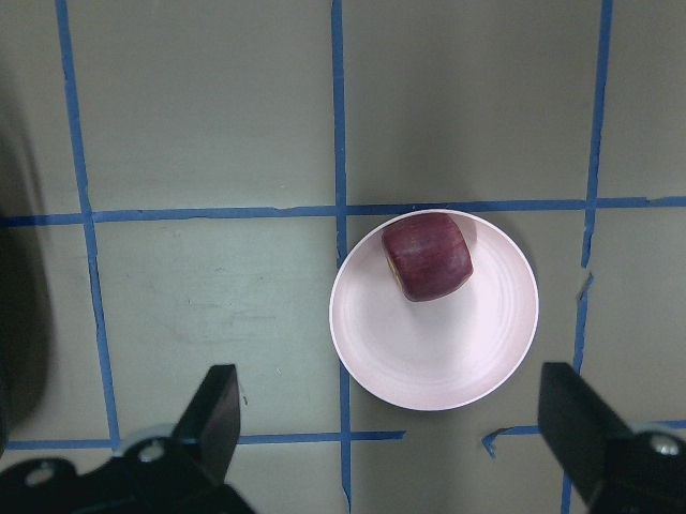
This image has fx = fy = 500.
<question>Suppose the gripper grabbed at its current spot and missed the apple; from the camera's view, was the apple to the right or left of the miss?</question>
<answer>Right</answer>
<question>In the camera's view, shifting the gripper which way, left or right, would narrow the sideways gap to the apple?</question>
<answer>Right</answer>
